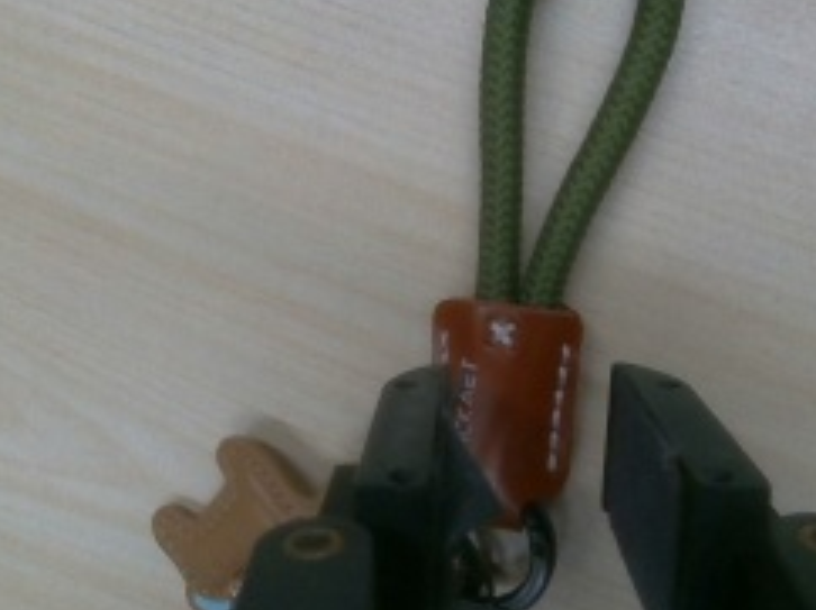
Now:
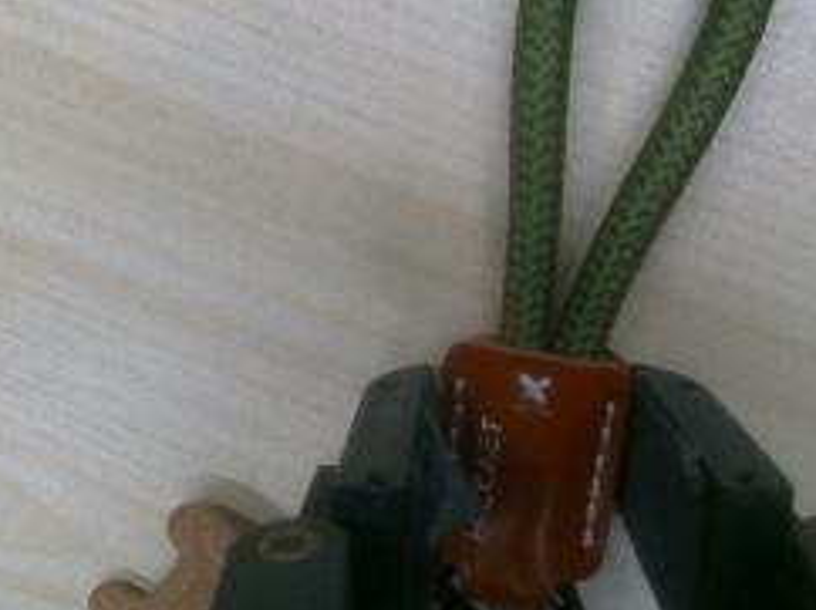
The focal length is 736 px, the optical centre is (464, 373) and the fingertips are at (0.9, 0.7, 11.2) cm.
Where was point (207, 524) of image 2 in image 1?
[247, 452]
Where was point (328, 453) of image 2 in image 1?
[343, 399]
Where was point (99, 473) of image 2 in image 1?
[163, 416]
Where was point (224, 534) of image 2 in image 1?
[260, 461]
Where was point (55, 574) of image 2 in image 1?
[126, 501]
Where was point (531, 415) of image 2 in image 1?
[500, 355]
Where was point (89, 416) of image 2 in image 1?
[156, 369]
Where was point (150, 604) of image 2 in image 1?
[199, 523]
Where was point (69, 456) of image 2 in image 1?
[140, 402]
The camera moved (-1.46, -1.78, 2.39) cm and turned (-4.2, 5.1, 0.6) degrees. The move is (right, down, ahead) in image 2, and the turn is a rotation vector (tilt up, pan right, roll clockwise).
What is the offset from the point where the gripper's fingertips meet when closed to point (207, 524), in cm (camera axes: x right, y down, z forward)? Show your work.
Match in image 1: (247, 452)
Lens distortion: small
Without the rotation = (247, 452) rotated by (4.2, -5.1, -0.6) degrees = (176, 402)
Parallax in y = 402 - 524 = -122 px
Pixels from centre = 402 - 373 = 29 px
Depth = (focal length · move down - pixels from centre · move ahead) / parallax = (736 · (-1.78) - 29 · 2.39) / (-122) = (-1310.08 - 69.31) / (-122) = -1379.39 / (-122) = 11.3 cm
Right of the camera = (x - centre x) · depth / focal length = (207 - 464) · 11.3 / 736 = -3.9 cm
Down from the camera = (y - centre y) · depth / focal length = (524 - 373) · 11.3 / 736 = 2.3 cm
From the fingertips = (right, down, depth) - fingertips = (-3.9, 2.3, 11.3) - (0.9, 0.7, 11.2) = (-4.8, 1.6, 0.1) cm
Between the fingers? maybe
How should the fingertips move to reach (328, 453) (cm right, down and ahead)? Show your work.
Match in image 1: (343, 399)
Lens distortion: small
Without the rotation = (343, 399) rotated by (4.2, -5.1, -0.6) degrees = (275, 347)
Parallax in y = 347 - 453 = -106 px
Pixels from centre = 347 - 373 = -26 px
Depth = (focal length · move down - pixels from centre · move ahead) / parallax = (736 · (-1.78) - (-26) · 2.39) / (-106) = (-1310.08 - (-62.14)) / (-106) = -1247.94 / (-106) = 11.8 cm
Right of the camera = (x - centre x) · depth / focal length = (328 - 464) · 11.8 / 736 = -2.2 cm
Down from the camera = (y - centre y) · depth / focal length = (453 - 373) · 11.8 / 736 = 1.3 cm
From the fingertips = (right, down, depth) - fingertips = (-2.2, 1.3, 11.8) - (0.9, 0.7, 11.2) = (-3.1, 0.6, 0.6) cm
Between the fingers? maybe
